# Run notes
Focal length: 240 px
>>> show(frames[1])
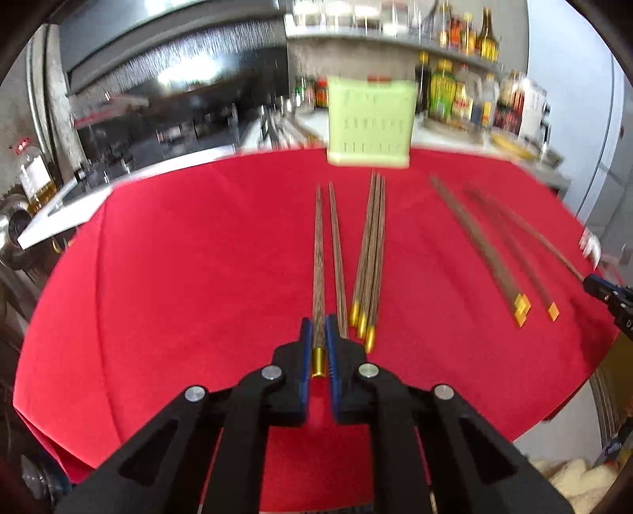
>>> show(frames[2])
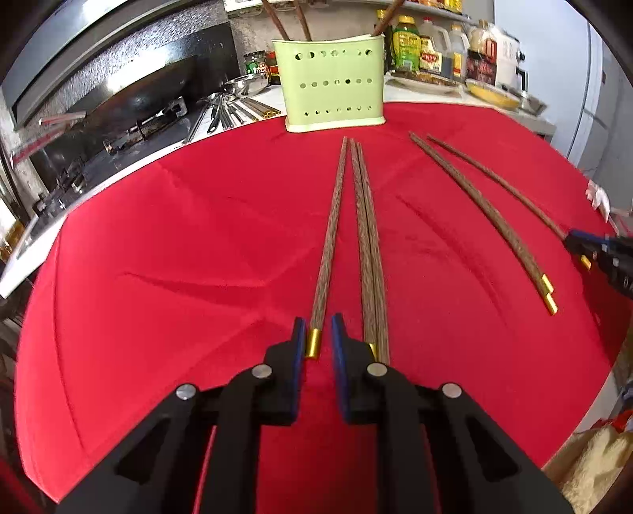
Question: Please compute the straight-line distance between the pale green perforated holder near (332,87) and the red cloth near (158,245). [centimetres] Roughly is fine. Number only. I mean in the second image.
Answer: 27

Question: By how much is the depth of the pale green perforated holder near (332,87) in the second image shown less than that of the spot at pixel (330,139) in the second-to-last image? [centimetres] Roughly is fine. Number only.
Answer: 11

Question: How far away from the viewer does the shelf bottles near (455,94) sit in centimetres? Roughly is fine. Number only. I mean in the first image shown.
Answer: 64

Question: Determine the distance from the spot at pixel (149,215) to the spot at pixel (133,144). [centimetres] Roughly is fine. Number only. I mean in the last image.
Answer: 38

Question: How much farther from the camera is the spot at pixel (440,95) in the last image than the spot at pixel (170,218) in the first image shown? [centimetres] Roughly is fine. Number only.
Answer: 14

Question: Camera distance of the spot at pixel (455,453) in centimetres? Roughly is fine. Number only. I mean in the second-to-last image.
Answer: 4

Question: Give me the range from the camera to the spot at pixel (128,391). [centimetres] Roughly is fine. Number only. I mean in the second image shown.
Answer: 11

